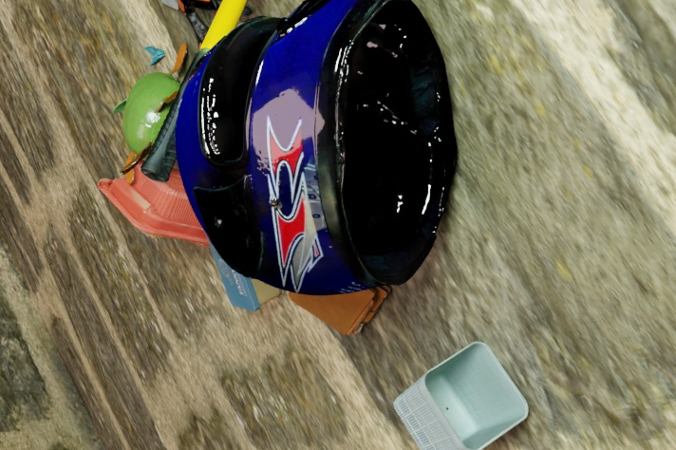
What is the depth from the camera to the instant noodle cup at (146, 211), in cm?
135.0
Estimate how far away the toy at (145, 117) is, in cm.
127.4
